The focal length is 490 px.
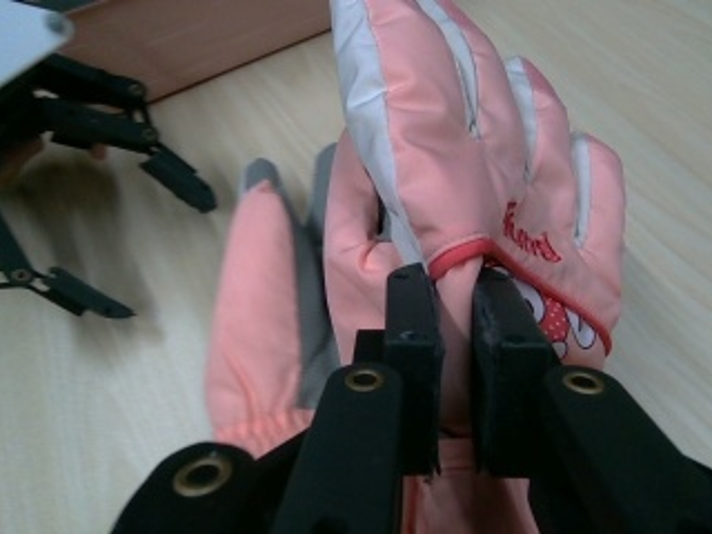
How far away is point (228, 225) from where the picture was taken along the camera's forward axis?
0.924 ft

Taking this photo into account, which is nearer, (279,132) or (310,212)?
(310,212)

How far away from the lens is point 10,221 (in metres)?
0.30

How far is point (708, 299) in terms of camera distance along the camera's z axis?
224 millimetres

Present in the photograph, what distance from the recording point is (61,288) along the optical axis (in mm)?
225

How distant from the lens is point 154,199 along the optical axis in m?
0.30

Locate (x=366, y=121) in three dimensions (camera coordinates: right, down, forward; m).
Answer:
(0.002, -0.032, 0.105)

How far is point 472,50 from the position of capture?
0.12 m

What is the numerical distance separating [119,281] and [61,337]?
38mm

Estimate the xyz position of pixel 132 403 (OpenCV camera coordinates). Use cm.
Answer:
(-10.5, 6.5, 23.8)

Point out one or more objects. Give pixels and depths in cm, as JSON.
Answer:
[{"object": "flat glove", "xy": [250, 292], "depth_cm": 20.4}]

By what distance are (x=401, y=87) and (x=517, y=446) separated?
72mm

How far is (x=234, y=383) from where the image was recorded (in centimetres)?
20.0

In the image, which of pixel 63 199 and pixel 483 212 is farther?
pixel 63 199

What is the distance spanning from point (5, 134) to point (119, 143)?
0.04 metres

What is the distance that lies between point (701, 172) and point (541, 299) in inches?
8.64

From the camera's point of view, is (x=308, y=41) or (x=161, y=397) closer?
(x=161, y=397)

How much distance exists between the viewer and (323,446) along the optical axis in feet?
0.19
